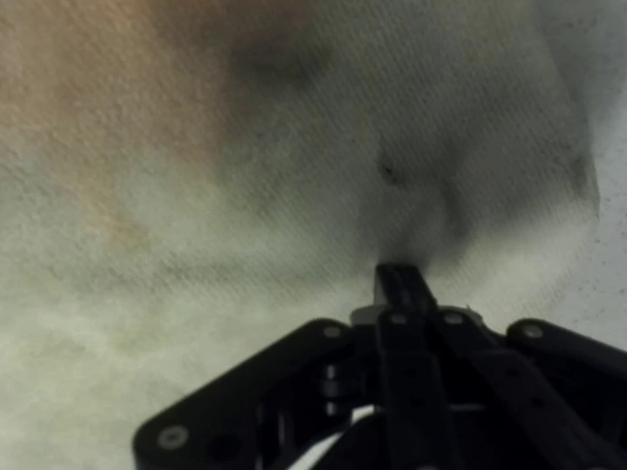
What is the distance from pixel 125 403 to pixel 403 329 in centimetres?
10.2

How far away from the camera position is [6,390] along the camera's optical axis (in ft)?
0.48

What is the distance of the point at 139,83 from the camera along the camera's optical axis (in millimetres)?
119

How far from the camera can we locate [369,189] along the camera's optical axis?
0.15 meters

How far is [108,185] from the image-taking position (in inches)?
5.05

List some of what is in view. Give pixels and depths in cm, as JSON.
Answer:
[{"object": "towel", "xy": [82, 117], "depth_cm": 11.8}]

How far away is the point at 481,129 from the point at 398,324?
6.9 centimetres

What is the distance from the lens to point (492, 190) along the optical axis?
16.1 centimetres

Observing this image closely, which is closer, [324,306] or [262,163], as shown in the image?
[262,163]

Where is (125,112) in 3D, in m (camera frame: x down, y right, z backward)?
(-0.031, -0.048, -0.121)

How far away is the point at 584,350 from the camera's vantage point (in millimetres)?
113

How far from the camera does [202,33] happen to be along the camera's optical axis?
11.9cm

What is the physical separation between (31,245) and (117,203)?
0.083 ft

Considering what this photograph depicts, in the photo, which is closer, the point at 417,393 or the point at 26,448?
the point at 417,393

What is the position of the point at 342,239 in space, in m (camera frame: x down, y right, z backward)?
(0.001, 0.009, -0.155)

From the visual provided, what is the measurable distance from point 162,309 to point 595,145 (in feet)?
0.52

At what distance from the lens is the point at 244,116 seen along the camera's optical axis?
132 mm

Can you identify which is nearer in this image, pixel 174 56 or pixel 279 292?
pixel 174 56
